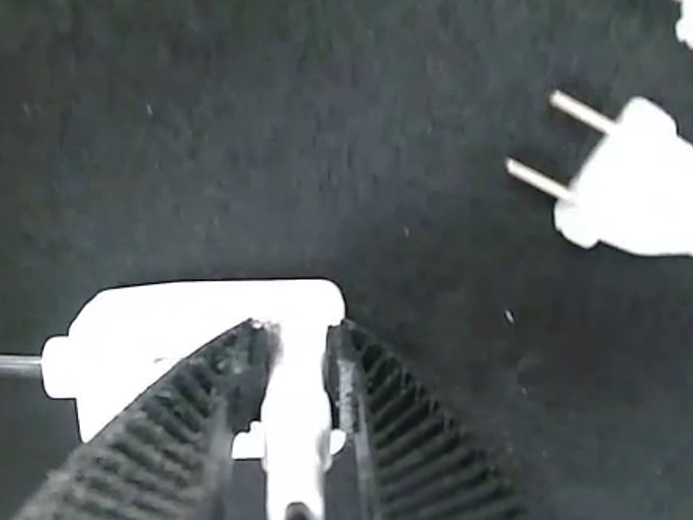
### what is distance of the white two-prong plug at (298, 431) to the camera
4.6 in

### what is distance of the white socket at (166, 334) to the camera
5.1 in

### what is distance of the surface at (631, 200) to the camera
4.5 in

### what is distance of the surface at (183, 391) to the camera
4.4 in

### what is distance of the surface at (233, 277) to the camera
4.9 in

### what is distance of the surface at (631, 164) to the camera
4.4 in

